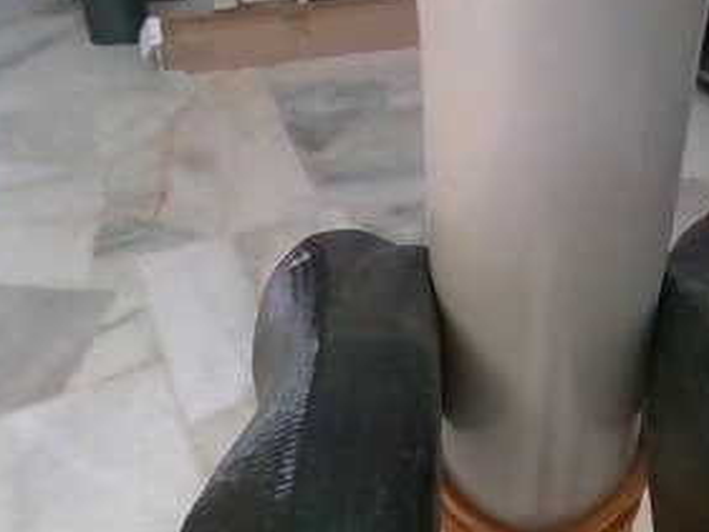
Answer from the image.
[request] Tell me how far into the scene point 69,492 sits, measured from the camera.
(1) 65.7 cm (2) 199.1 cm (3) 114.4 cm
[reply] (3) 114.4 cm
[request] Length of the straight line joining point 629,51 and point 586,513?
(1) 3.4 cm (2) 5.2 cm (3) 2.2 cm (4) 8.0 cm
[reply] (2) 5.2 cm
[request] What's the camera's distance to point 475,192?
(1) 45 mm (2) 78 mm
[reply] (2) 78 mm
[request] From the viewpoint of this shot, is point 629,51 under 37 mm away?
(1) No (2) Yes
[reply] (1) No
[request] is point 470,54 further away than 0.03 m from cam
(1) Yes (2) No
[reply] (1) Yes
